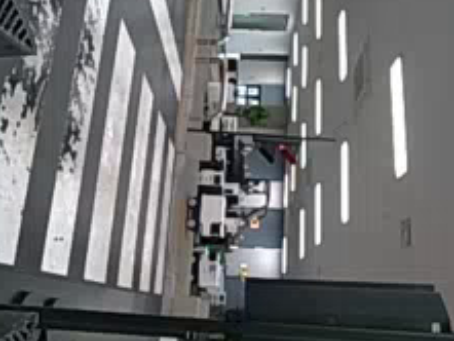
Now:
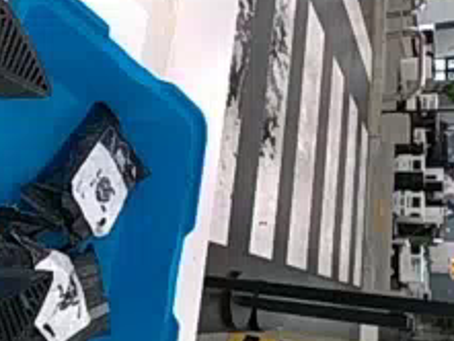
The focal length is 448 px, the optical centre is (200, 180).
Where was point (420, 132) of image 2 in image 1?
[221, 150]
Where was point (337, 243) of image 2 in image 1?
[140, 254]
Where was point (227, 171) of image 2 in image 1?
[17, 186]
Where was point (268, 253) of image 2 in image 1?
[63, 269]
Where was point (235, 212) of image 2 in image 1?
[25, 229]
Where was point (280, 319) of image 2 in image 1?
[72, 337]
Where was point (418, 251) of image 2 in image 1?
[214, 258]
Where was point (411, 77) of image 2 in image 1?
[216, 99]
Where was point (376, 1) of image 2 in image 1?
[188, 27]
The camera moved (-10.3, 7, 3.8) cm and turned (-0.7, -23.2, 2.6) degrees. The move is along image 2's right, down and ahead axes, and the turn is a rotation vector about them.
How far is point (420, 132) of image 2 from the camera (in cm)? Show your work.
Same point in image 1: (221, 150)
Lens distortion: small
Without the rotation = (221, 150) rotated by (0.7, 23.2, -2.6) degrees = (416, 135)
Disparity in x = 416 - 420 = -4 px, too small to triangulate
Estimated depth ≈ 889.6 cm
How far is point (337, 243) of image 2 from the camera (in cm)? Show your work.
Same point in image 1: (140, 254)
Lens distortion: small
Without the rotation = (140, 254) rotated by (0.7, 23.2, -2.6) degrees = (328, 249)
Disparity in x = 328 - 337 = -9 px, too small to triangulate
Estimated depth ≈ 486.5 cm
